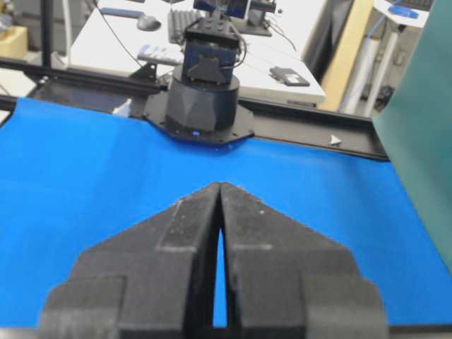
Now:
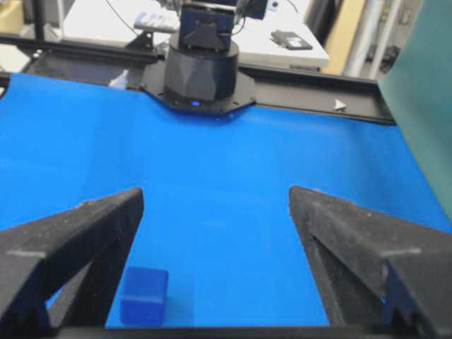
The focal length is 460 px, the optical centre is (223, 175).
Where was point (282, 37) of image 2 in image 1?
[281, 73]
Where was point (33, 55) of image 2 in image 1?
[39, 81]
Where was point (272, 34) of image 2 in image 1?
[271, 70]
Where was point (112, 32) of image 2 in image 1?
[116, 62]
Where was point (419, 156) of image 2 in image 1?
[411, 192]
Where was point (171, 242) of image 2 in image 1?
hidden
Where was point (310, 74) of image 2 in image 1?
[306, 109]
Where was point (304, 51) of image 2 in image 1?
[301, 88]
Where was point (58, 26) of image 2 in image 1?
[64, 54]
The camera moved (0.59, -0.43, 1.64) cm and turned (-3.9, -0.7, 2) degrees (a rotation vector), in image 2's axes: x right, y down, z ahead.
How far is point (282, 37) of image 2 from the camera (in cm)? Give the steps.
In image 1: (281, 73)
Lens distortion: small
Without the rotation = (281, 73) rotated by (3.9, 0.7, -2) degrees = (284, 37)
Shift in x = 284 - 282 = 2 px, too small to triangulate
Estimated depth ~ 122.1 cm
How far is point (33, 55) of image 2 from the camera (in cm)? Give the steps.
In image 1: (39, 81)
Lens distortion: small
Without the rotation = (39, 81) rotated by (3.9, 0.7, -2) degrees = (39, 55)
Shift in x = 39 - 33 = 6 px, too small to triangulate
Estimated depth ~ 85.5 cm
